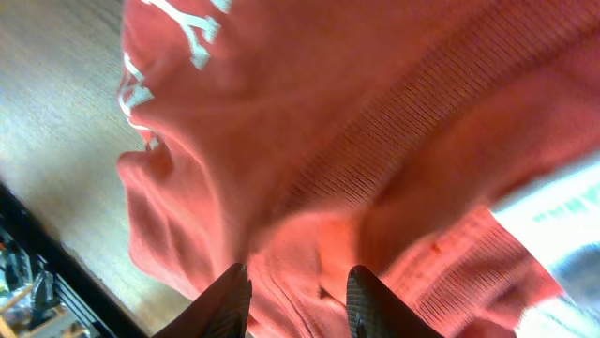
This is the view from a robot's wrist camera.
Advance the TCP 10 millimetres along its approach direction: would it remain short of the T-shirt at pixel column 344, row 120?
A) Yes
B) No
A
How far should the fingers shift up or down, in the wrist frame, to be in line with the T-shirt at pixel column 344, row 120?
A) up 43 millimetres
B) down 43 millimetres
A
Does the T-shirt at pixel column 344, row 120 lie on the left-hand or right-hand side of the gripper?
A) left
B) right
B
